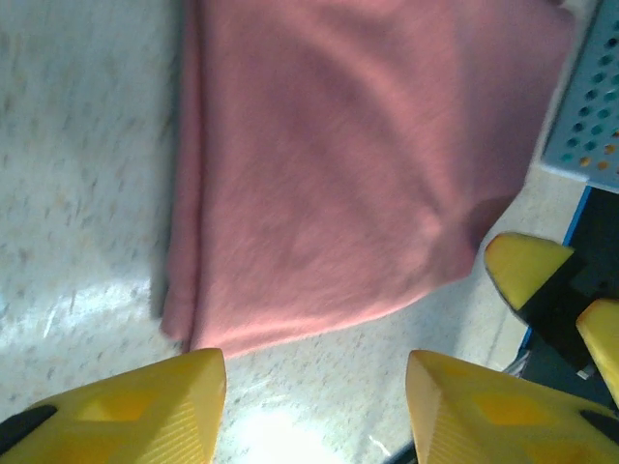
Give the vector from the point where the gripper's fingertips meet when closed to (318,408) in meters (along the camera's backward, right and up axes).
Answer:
(-0.190, 0.006, -0.099)

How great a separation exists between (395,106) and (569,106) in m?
0.278

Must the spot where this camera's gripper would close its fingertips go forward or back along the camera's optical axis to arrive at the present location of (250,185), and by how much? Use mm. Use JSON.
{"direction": "forward", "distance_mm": 59}

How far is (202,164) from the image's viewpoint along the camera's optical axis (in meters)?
0.141

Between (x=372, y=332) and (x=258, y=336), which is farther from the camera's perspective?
(x=372, y=332)

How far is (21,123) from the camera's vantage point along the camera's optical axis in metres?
0.113

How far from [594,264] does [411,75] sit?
0.582m

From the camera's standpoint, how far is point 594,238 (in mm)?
582

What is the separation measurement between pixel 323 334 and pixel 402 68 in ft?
0.553

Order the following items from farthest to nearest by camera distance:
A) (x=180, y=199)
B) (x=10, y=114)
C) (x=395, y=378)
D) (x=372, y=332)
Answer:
(x=395, y=378) → (x=372, y=332) → (x=180, y=199) → (x=10, y=114)

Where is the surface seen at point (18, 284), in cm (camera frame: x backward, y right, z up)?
(-12.8, -10.0, -1.8)

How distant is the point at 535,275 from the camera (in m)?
0.268

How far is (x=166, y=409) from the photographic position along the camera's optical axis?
6.3 cm

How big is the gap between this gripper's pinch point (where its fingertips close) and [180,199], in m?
0.085

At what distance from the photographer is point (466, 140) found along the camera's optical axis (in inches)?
9.03

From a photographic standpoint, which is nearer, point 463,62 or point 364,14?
point 364,14

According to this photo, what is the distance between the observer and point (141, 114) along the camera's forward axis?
0.133m

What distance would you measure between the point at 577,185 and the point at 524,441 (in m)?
0.557

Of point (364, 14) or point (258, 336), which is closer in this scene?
point (364, 14)

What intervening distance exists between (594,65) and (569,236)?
33.4 centimetres

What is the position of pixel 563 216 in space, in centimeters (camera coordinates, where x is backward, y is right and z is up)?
(-50.6, 34.5, 2.1)

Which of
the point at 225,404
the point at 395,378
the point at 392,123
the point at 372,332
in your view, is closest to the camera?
the point at 392,123

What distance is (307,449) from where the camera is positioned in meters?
0.294

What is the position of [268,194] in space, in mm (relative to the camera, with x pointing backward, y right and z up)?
(-159, -17, 15)

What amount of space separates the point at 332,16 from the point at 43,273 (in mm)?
144

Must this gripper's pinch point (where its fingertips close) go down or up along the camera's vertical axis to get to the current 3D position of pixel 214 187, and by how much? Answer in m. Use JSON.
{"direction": "up", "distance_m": 0.051}

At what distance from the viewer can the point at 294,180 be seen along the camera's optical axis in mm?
164
